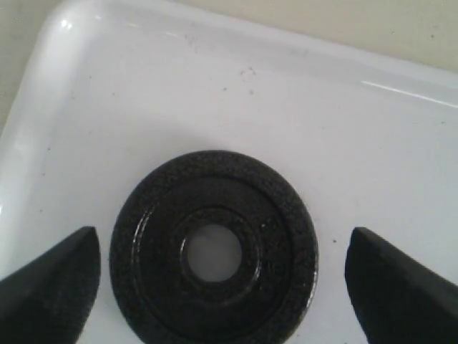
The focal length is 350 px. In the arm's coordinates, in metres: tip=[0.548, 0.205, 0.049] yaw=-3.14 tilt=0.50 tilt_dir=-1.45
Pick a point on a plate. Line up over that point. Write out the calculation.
Plate: pixel (283, 236)
Spot straight below the gripper: (229, 240)
Error right in the image ≈ 0.023 m
Error up in the image ≈ 0.003 m
Image right, in the arm's axes = (cos(yaw), sin(yaw)) = (cos(-3.14), sin(-3.14)) = (-1.000, -0.002)
Image up, in the arm's axes = (-sin(yaw), cos(yaw)) = (0.002, -1.000)
Move = error right × image right + error up × image up = 0.023 × (-1.000, -0.002) + 0.003 × (0.002, -1.000) = (-0.023, -0.003) m
New position = tip + move = (0.548, 0.205) + (-0.023, -0.003) = (0.525, 0.202) m
Distance to move = √((-0.023)² + (-0.003)²) = 0.023 m
Lined up before moving (within 0.02 m)? 0.023 ≥ 0.02, so no
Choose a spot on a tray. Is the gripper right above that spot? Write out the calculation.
Tray: pixel (215, 94)
Spot straight below the gripper: (229, 240)
Error right in the image ≈ -0.009 m
Error up in the image ≈ 0.071 m
Image right, in the arm's axes = (cos(yaw), sin(yaw)) = (cos(-3.14), sin(-3.14)) = (-1.000, -0.002)
Image up, in the arm's axes = (-sin(yaw), cos(yaw)) = (0.002, -1.000)
Move = error right × image right + error up × image up = -0.009 × (-1.000, -0.002) + 0.071 × (0.002, -1.000) = (0.009, -0.071) m
New position = tip + move = (0.548, 0.205) + (0.009, -0.071) = (0.557, 0.134) m
Distance to move = √(0.009² + (-0.071)²) = 0.072 m
Lined up (within 0.02 m)? 0.072 ≥ 0.02, so no
